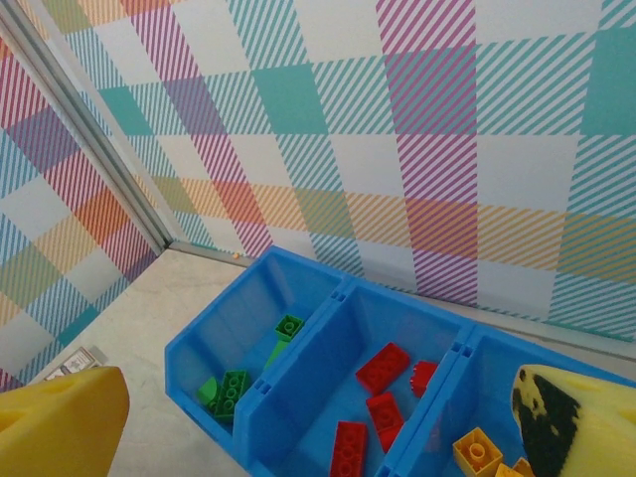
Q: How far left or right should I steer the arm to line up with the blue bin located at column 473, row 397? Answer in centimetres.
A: About 16.5 cm to the right.
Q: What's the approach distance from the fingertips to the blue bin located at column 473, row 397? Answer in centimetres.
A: About 22.4 cm along the axis.
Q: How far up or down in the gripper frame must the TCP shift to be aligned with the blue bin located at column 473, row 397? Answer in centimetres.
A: Move 25.5 cm down.
